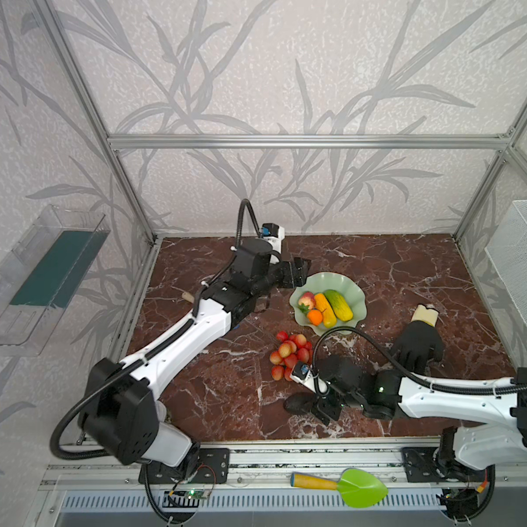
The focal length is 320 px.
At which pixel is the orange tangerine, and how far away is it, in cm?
(314, 316), 97.5 cm
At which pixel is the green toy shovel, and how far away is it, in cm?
(358, 488), 72.5 cm
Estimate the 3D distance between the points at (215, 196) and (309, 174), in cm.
34.1
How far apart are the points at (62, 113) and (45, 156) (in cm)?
13.5
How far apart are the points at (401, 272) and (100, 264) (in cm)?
97.1
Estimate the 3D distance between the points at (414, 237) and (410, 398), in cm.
81.3
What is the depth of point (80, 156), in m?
0.870
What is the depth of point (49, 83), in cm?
75.7
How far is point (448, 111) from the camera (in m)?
0.922
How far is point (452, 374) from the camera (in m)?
0.899
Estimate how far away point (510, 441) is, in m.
0.515
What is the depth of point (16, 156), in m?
0.671
